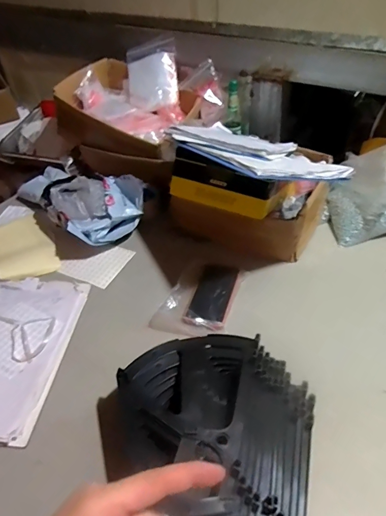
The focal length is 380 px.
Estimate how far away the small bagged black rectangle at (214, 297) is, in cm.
73.5
